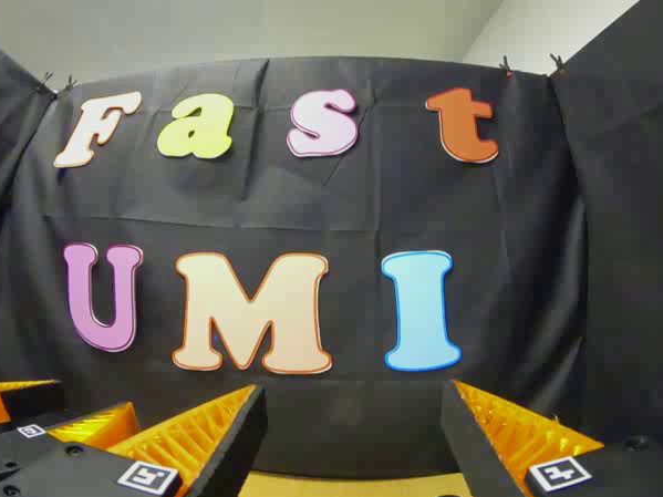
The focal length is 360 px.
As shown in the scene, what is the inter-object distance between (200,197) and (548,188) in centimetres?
88.4

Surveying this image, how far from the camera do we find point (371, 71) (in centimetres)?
94.4

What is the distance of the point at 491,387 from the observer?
69.1cm

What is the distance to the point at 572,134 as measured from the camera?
77.0 cm

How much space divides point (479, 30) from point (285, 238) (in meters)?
2.168

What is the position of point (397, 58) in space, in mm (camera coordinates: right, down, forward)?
(201, -683, 956)

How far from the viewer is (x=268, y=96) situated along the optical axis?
931 millimetres

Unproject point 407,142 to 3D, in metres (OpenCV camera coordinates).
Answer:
(0.197, -0.313, 0.866)

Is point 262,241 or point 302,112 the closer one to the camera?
point 262,241

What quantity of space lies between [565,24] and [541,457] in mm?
1638

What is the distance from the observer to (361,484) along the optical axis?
67.5 cm

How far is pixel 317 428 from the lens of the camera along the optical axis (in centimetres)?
69.9

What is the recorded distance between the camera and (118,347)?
2.381ft

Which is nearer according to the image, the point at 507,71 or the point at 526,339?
the point at 526,339

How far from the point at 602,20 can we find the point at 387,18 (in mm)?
1479

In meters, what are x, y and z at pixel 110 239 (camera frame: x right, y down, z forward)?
(-0.582, -0.018, 0.797)

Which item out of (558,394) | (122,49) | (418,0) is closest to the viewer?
(558,394)

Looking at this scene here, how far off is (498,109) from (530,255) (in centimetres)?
50.3

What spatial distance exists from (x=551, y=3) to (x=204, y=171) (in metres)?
1.649

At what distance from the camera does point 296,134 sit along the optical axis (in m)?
0.886

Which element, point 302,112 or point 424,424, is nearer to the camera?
point 424,424

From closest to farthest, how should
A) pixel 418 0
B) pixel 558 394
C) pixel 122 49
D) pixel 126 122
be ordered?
1. pixel 558 394
2. pixel 126 122
3. pixel 418 0
4. pixel 122 49

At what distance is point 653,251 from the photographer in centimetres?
50.8
